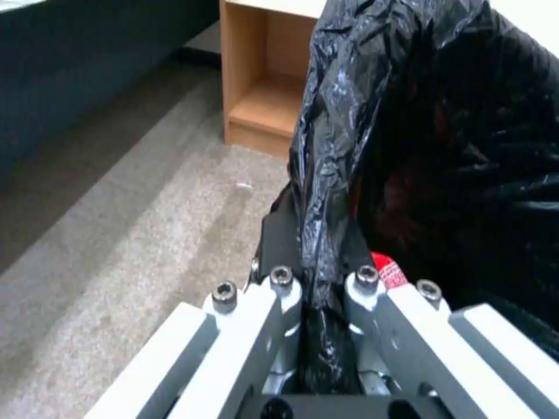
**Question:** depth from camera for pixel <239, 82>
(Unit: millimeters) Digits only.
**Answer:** 776

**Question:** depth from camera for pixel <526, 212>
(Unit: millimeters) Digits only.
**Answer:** 181

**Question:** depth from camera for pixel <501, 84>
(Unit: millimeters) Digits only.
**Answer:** 157

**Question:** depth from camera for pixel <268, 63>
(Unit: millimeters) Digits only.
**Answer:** 970

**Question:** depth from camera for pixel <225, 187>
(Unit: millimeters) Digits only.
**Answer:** 678

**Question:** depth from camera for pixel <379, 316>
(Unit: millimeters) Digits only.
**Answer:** 84

